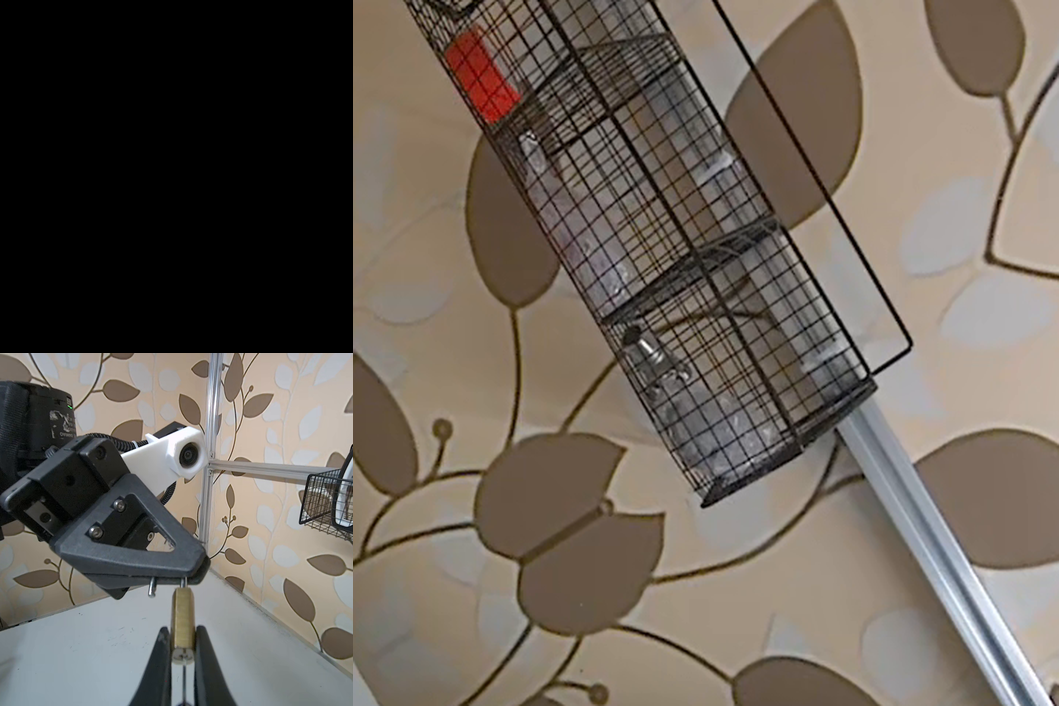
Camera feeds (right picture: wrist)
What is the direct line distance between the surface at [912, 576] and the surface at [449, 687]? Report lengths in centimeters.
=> Estimated: 37.6 centimeters.
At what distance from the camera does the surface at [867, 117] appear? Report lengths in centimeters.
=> 70.0 centimeters or so.
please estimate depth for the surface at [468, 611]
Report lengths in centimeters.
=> It's about 76.0 centimeters away.
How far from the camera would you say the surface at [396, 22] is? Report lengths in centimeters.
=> 74.1 centimeters or so.
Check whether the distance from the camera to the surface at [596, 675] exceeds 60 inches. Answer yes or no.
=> No.
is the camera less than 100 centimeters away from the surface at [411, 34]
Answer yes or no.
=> Yes.
